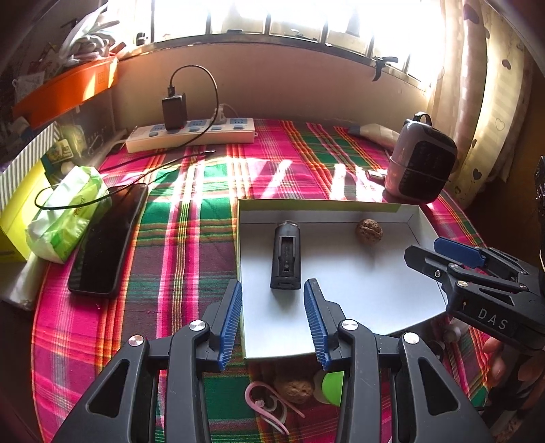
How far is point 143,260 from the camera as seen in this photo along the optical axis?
0.604 ft

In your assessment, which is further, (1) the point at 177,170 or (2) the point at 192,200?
(1) the point at 177,170

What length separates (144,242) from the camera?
7.76 inches

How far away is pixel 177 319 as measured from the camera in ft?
0.501

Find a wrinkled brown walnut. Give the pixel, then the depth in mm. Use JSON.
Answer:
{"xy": [369, 231], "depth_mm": 209}

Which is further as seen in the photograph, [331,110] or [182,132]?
[331,110]

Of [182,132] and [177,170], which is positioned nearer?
[177,170]

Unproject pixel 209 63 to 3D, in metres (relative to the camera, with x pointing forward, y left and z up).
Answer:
(0.352, 0.144, 0.385)

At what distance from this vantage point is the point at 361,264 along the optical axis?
20.8 cm

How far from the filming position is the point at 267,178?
28.8 cm

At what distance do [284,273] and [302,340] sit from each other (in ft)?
0.190

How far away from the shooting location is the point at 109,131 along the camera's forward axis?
352 mm

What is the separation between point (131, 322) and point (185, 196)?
0.536ft

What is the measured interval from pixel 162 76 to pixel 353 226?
51.6cm

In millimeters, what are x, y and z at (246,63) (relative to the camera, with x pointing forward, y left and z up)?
(369, 59, 388)

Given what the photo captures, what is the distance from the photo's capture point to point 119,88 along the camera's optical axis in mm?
319

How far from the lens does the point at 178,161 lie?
0.990 ft

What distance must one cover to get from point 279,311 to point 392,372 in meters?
0.117
